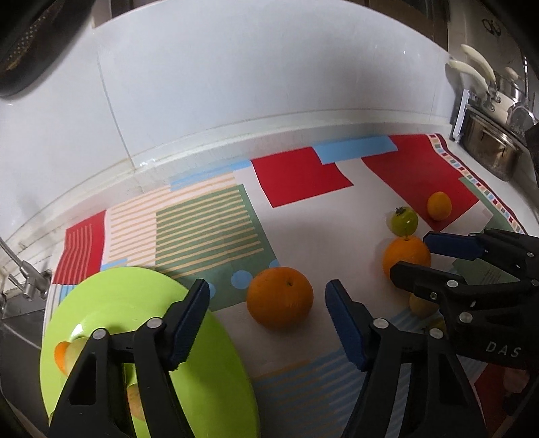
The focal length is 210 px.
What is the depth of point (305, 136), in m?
0.258
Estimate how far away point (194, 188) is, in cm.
23.0
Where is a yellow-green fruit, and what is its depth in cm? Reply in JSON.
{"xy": [421, 308], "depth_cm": 10.9}
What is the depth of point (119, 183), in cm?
21.0
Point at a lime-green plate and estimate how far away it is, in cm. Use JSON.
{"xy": [118, 300], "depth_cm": 13.3}
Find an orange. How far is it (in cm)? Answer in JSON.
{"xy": [279, 294], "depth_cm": 11.3}
